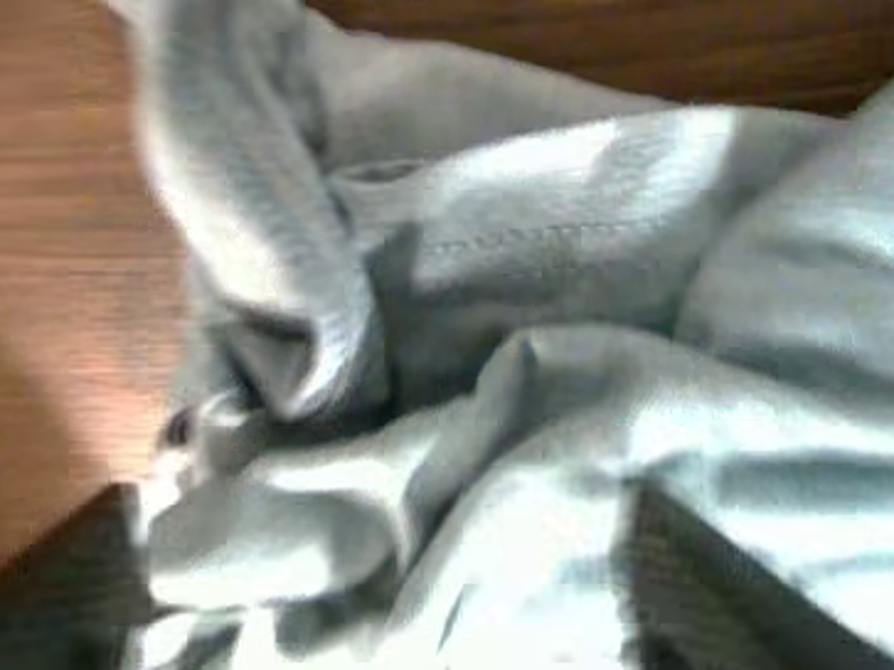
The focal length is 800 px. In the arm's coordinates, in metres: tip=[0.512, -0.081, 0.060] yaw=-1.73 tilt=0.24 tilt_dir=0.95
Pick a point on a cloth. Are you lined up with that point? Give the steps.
Cloth: pixel (567, 296)
Spot straight below the gripper: (404, 447)
Offset right in the image ≈ 0.020 m
Offset up in the image ≈ 0.017 m
Image right, in the arm's axes = (cos(yaw), sin(yaw)) = (cos(-1.73), sin(-1.73)) = (-0.159, -0.987)
Image up, in the arm's axes = (-sin(yaw), cos(yaw)) = (0.987, -0.159)
Move = offset right × image right + offset up × image up = 0.020 × (-0.159, -0.987) + 0.017 × (0.987, -0.159) = (0.014, -0.022) m
New position = tip + move = (0.512, -0.081) + (0.014, -0.022) = (0.526, -0.103) m
Length of the move = √(0.014² + (-0.022)²) = 0.026 m
Lined up (within 0.02 m)? 0.026 ≥ 0.02, so no
